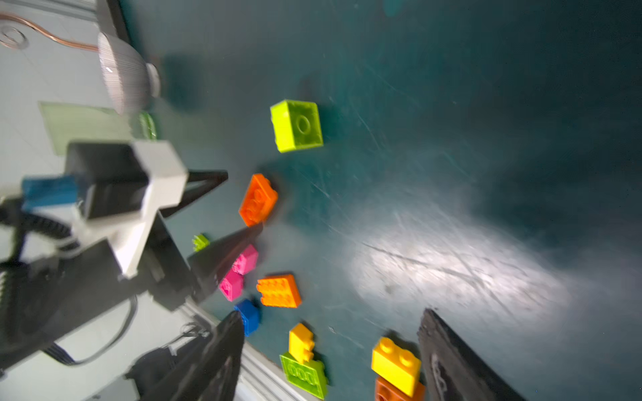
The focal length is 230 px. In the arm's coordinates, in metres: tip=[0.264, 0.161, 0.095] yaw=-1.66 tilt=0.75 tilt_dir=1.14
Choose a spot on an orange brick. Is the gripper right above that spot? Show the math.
Orange brick: at (277, 288)
Spot straight below the gripper: (409, 250)
Gap right in the picture ≈ -0.143 m
Gap up in the picture ≈ -0.088 m
Picture right, in the arm's axes = (cos(yaw), sin(yaw)) = (cos(-1.66), sin(-1.66)) = (-0.089, -0.996)
Picture up, in the arm's axes = (-sin(yaw), cos(yaw)) = (0.996, -0.089)
Move = gap right × picture right + gap up × picture up = -0.143 × (-0.089, -0.996) + (-0.088) × (0.996, -0.089) = (-0.075, 0.150) m
Goal = tip + move = (0.264, 0.161) + (-0.075, 0.150) = (0.189, 0.311) m
Length of the move = √((-0.075)² + 0.150²) = 0.168 m
Lined up (within 0.02 m)? 0.168 ≥ 0.02, so no
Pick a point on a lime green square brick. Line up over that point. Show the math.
Lime green square brick: at (295, 116)
Spot straight below the gripper: (409, 250)
Gap right in the picture ≈ -0.081 m
Gap up in the picture ≈ 0.086 m
Picture right, in the arm's axes = (cos(yaw), sin(yaw)) = (cos(-1.66), sin(-1.66)) = (-0.089, -0.996)
Picture up, in the arm's axes = (-sin(yaw), cos(yaw)) = (0.996, -0.089)
Move = gap right × picture right + gap up × picture up = -0.081 × (-0.089, -0.996) + 0.086 × (0.996, -0.089) = (0.093, 0.073) m
Goal = tip + move = (0.264, 0.161) + (0.093, 0.073) = (0.357, 0.234) m
Length of the move = √(0.093² + 0.073²) = 0.118 m
Lined up before moving (within 0.02 m)? 0.118 ≥ 0.02, so no
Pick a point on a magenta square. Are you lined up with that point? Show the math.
Magenta square: at (244, 265)
Spot straight below the gripper: (409, 250)
Gap right in the picture ≈ -0.200 m
Gap up in the picture ≈ -0.078 m
Picture right, in the arm's axes = (cos(yaw), sin(yaw)) = (cos(-1.66), sin(-1.66)) = (-0.089, -0.996)
Picture up, in the arm's axes = (-sin(yaw), cos(yaw)) = (0.996, -0.089)
Move = gap right × picture right + gap up × picture up = -0.200 × (-0.089, -0.996) + (-0.078) × (0.996, -0.089) = (-0.060, 0.206) m
Goal = tip + move = (0.264, 0.161) + (-0.060, 0.206) = (0.204, 0.367) m
Length of the move = √((-0.060)² + 0.206²) = 0.215 m
Lined up (within 0.02 m)? 0.215 ≥ 0.02, so no
